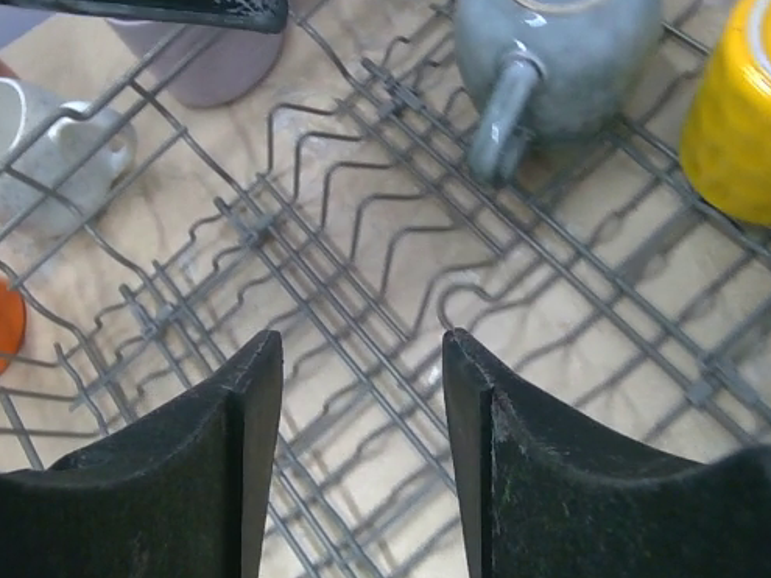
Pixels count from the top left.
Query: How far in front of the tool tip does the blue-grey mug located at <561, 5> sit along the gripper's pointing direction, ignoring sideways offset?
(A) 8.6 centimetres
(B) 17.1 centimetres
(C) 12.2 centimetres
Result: (B) 17.1 centimetres
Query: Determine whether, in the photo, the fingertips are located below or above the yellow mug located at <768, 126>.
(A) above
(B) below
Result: (B) below
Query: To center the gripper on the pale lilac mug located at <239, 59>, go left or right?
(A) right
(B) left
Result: (B) left
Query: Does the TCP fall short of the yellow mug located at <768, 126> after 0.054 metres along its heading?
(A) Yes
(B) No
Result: (A) Yes
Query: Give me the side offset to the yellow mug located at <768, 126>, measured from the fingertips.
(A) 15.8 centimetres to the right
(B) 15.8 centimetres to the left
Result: (A) 15.8 centimetres to the right
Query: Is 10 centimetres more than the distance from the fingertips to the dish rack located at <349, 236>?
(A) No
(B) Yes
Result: (A) No
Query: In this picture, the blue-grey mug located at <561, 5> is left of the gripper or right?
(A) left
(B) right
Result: (B) right
